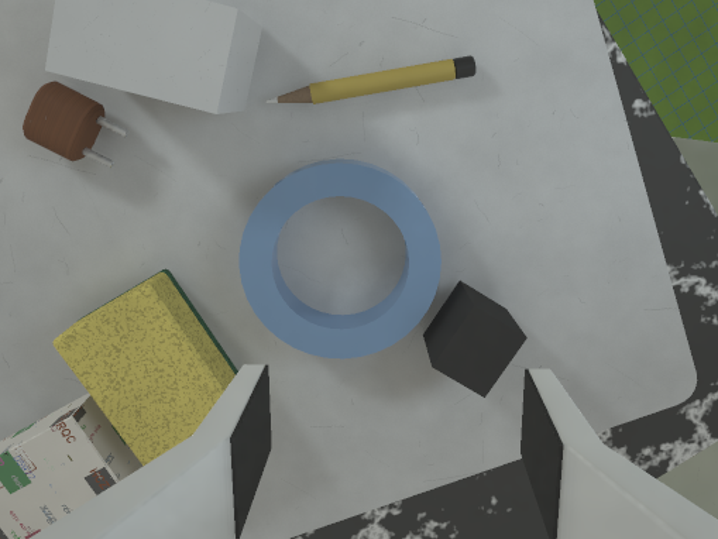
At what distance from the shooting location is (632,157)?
14.23 inches

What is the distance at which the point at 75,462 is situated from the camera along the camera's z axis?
0.372 meters

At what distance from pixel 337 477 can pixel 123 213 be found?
0.689 feet

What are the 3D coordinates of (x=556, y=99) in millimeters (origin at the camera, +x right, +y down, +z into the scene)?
(112, -96, 353)

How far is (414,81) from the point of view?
13.36 inches

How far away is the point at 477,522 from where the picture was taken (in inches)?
16.71

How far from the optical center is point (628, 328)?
1.277 ft

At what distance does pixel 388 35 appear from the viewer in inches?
13.51

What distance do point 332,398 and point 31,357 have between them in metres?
0.183

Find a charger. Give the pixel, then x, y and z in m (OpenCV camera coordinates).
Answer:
[67,123], at (-0.151, -0.076, 0.330)

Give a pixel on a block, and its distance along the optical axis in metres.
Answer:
(473, 339), 0.339 metres

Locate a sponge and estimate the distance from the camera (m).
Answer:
(148,364), 0.355 m

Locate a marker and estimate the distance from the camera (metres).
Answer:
(381,81), 0.339 metres

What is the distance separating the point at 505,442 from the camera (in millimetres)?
409

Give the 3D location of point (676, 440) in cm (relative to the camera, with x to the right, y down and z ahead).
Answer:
(20.4, 10.9, 41.0)

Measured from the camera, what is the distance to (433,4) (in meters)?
0.339

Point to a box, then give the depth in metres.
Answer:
(24, 503), 0.378 metres
